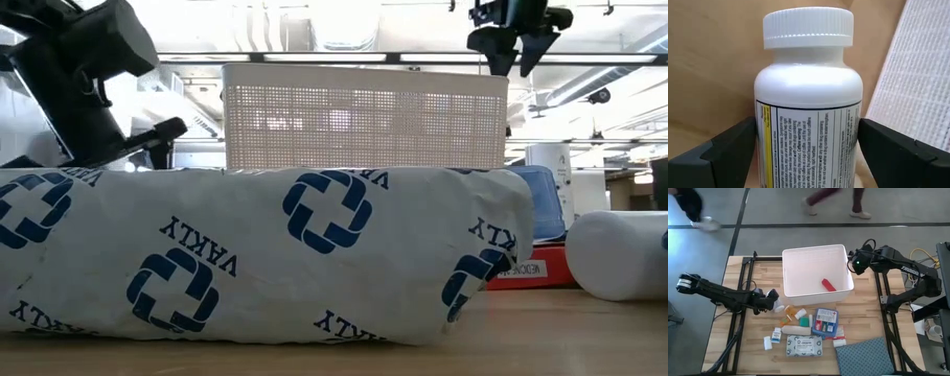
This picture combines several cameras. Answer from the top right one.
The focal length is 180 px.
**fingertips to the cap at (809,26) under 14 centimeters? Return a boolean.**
true

